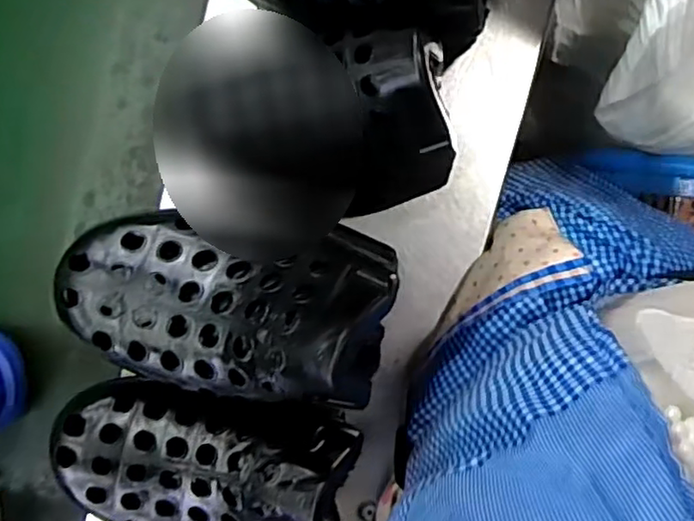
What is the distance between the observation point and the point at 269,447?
31.0 centimetres

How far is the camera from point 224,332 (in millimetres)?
283

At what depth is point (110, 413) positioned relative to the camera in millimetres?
328

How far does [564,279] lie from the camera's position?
0.398m

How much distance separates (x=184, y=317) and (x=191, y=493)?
0.091 m

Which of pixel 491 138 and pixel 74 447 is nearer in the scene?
pixel 74 447

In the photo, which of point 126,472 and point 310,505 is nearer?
point 310,505

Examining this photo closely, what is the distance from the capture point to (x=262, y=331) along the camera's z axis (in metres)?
0.276

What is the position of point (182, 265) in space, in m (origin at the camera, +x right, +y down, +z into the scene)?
(-0.071, 0.002, 0.298)

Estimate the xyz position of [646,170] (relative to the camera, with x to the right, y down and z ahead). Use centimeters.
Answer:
(27.8, -8.4, 57.6)

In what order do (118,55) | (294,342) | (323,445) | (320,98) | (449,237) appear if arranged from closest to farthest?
(294,342), (323,445), (320,98), (449,237), (118,55)

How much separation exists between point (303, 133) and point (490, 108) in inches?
5.43

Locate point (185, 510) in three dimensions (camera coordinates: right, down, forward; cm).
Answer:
(-7.7, 12.0, 32.0)

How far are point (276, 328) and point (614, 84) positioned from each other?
36.3 centimetres

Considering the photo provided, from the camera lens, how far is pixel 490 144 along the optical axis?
18.29 inches

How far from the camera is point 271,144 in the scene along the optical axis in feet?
1.403

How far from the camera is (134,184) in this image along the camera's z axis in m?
0.522

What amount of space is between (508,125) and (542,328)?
155 mm

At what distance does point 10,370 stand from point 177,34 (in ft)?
0.912

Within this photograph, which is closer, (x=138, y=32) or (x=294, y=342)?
(x=294, y=342)

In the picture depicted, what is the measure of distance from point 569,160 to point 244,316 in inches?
16.67

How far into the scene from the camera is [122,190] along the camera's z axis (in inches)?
20.55

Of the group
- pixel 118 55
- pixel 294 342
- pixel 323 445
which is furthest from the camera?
pixel 118 55
